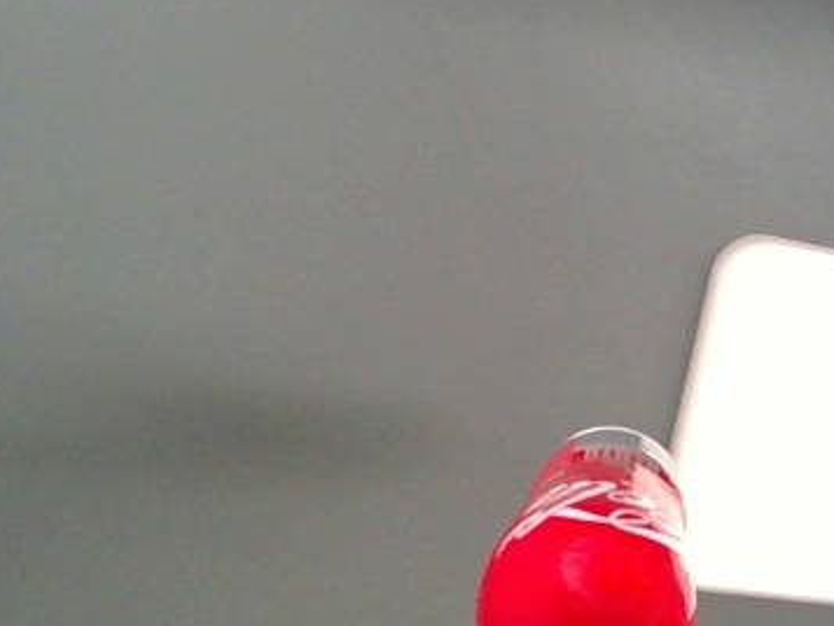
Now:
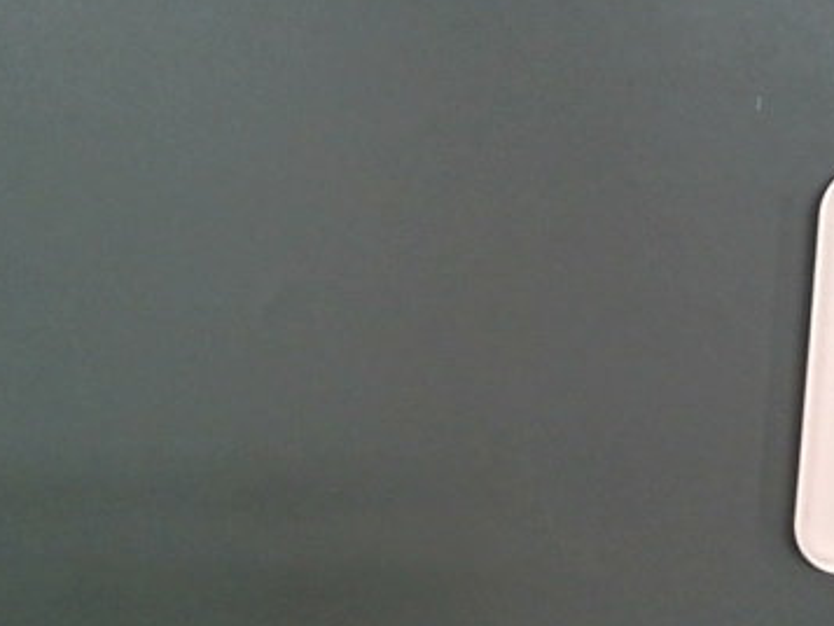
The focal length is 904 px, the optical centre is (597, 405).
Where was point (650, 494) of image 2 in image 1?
hidden
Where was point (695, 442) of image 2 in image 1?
hidden
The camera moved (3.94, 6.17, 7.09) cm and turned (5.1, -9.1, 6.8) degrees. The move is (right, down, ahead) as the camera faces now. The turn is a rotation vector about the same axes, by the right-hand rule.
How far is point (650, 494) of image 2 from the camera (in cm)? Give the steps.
Match in image 1: hidden, so can't triangulate
Depth ≈ 54.1 cm
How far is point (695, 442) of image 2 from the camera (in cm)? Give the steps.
Match in image 1: hidden, so can't triangulate
Depth ≈ 53.5 cm
